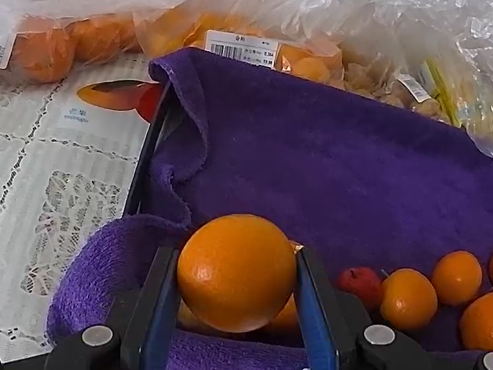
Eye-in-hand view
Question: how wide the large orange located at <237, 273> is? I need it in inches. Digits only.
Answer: 1.3

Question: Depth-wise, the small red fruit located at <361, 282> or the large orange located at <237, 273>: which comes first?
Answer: large orange

